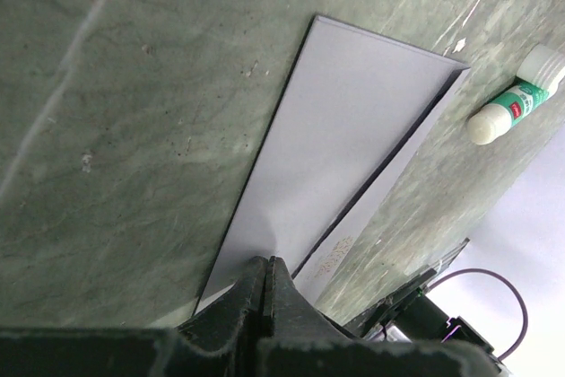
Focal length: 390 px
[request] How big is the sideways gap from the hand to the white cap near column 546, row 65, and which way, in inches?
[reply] Right by 6.0 inches.
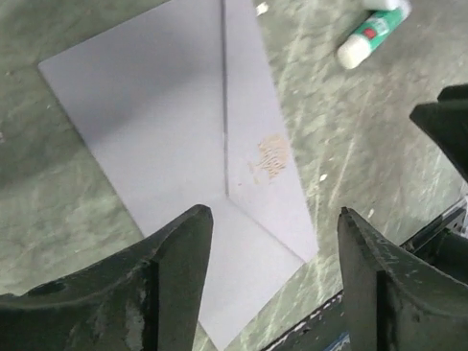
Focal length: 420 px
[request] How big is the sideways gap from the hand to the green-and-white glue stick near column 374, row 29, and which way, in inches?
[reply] Right by 2.5 inches.
